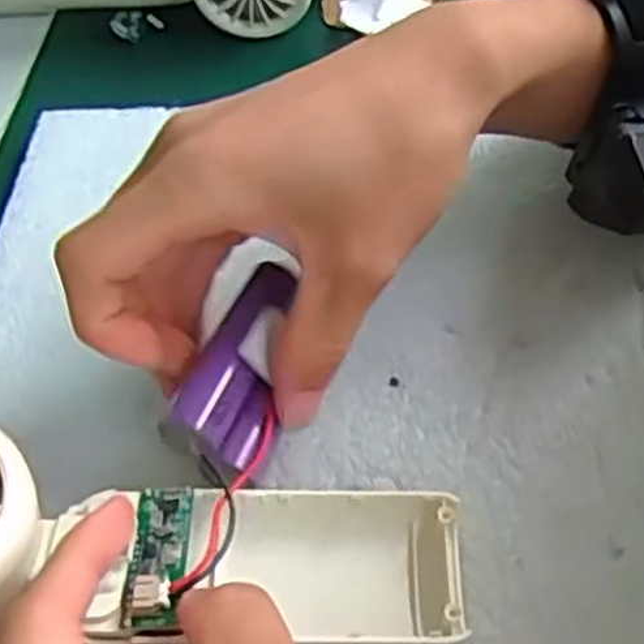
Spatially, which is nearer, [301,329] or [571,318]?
[301,329]

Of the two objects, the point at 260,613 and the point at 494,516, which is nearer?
the point at 260,613

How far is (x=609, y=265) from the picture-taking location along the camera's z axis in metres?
0.314

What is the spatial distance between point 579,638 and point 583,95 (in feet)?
0.551

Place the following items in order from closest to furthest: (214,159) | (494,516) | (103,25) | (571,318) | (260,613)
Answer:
(260,613)
(214,159)
(494,516)
(571,318)
(103,25)

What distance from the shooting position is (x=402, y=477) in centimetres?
27.4

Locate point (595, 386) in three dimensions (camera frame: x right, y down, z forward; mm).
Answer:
(88, 21, 284)

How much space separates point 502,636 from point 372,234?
114 mm

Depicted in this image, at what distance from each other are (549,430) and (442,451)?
0.034 metres

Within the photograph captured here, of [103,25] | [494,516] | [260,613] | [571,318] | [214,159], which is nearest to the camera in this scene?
[260,613]

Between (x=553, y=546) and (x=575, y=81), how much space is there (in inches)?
5.70

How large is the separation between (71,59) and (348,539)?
28.3cm

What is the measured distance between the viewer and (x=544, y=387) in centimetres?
28.6

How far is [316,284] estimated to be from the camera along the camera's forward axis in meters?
0.250

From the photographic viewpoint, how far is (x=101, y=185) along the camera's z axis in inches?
14.50

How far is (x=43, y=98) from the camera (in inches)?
16.05

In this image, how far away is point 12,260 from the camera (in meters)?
0.345

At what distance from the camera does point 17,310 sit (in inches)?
12.92

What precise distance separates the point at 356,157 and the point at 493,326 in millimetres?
94

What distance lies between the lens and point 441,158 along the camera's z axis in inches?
9.82

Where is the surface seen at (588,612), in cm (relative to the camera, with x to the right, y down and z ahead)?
(7.2, 7.8, 24.0)

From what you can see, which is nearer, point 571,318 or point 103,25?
point 571,318

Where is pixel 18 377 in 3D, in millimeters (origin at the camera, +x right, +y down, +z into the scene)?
(-99, 18, 309)
